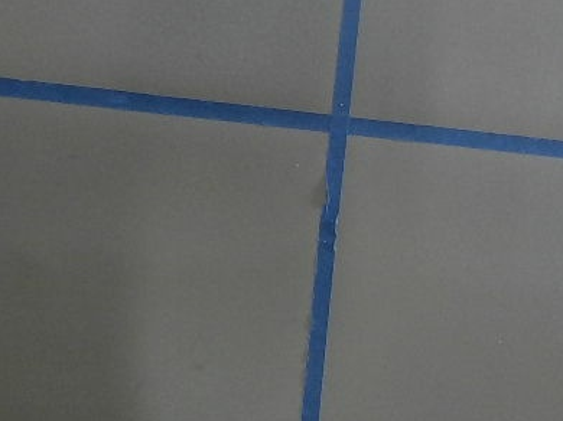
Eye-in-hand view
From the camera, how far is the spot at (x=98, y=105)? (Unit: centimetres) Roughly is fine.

36 cm

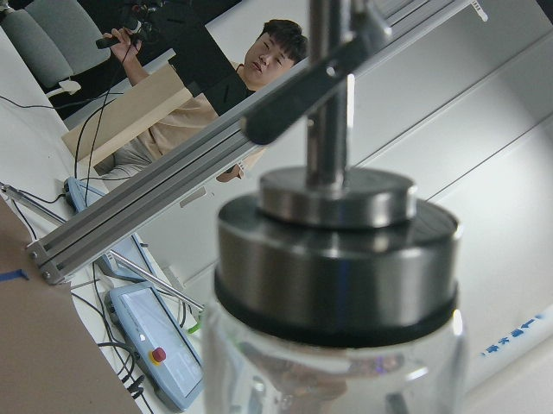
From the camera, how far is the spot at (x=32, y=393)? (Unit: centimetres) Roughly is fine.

42 cm

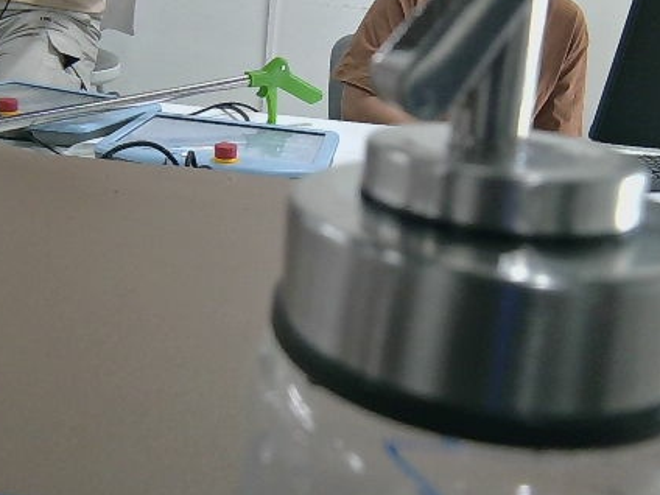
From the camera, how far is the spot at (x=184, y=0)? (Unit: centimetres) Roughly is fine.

237 cm

